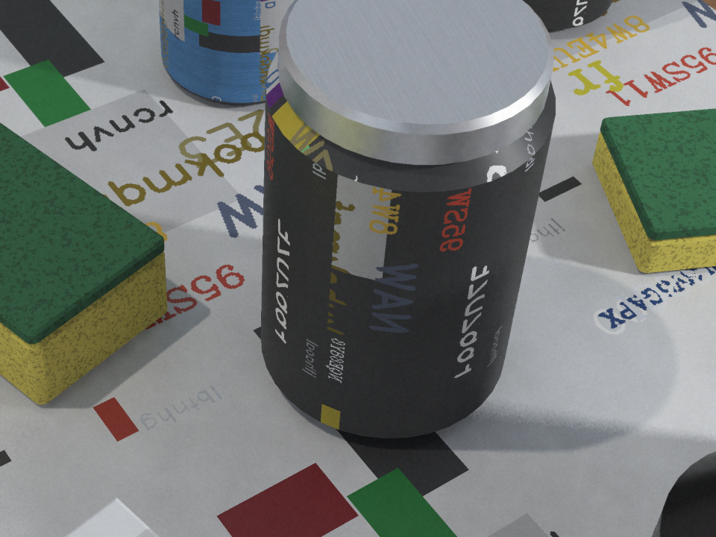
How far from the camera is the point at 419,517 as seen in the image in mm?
476

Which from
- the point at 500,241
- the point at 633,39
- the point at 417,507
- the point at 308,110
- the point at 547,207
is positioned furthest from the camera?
the point at 633,39

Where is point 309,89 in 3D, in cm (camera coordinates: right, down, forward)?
(-1.3, -4.9, 40.5)

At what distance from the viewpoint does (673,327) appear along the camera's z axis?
1.770 feet

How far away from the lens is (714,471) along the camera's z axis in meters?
0.358

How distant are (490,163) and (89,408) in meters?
0.171

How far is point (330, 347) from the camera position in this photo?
464 mm

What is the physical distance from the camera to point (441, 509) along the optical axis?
0.479 m

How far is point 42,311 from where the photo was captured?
18.74 inches

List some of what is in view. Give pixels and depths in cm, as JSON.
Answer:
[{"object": "jar", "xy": [400, 204], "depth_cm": 41.1}]

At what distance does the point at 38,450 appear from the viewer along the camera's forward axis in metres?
0.485

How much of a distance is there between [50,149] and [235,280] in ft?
0.330

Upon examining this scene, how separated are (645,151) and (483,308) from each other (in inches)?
5.64

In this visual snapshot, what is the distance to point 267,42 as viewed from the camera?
0.582 meters

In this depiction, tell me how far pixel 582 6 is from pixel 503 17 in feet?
0.725

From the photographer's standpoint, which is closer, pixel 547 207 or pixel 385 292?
pixel 385 292

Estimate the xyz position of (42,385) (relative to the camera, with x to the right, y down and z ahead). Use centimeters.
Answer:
(-10.4, 3.9, 48.9)

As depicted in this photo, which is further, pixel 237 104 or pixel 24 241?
pixel 237 104
